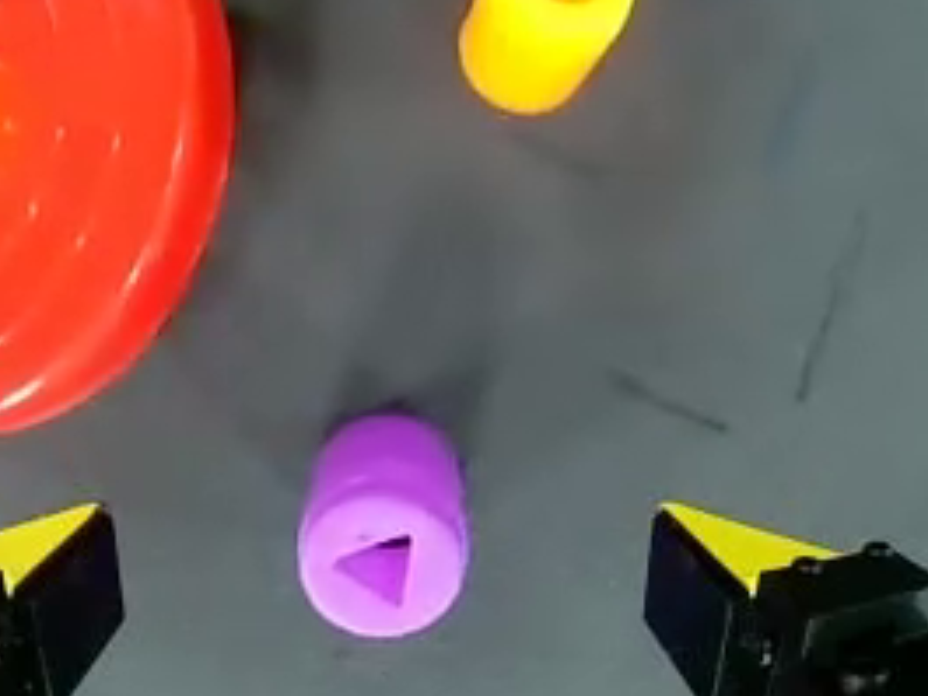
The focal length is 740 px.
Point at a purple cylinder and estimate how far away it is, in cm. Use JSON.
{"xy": [386, 526], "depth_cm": 12.5}
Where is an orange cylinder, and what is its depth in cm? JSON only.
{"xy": [548, 8], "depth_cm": 12.6}
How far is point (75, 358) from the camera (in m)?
0.16
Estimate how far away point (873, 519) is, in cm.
17.6
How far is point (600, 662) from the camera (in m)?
0.18
